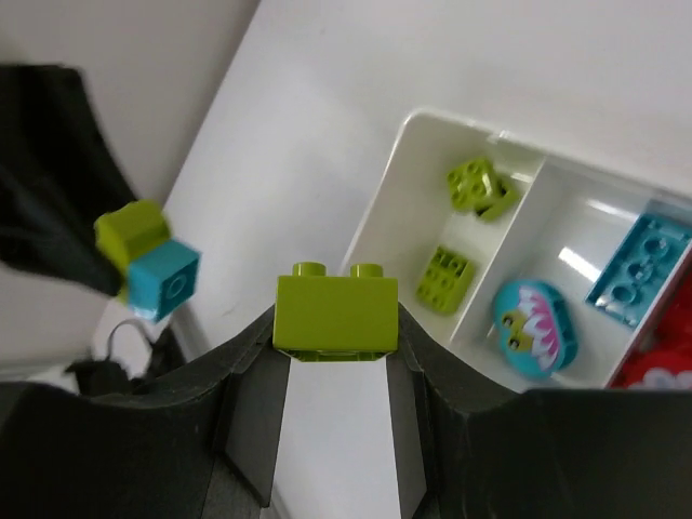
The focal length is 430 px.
Operator: Pick the farther one: the teal-blue brick at pixel x=162, y=276 or the lime green brick at pixel x=330, y=318.
(a) the teal-blue brick
(b) the lime green brick
Robot: a
Operator: What width must the gripper clear to close on the teal-blue brick at pixel x=162, y=276?
(a) 0.079 m
(b) 0.025 m
(c) 0.044 m
Robot: c
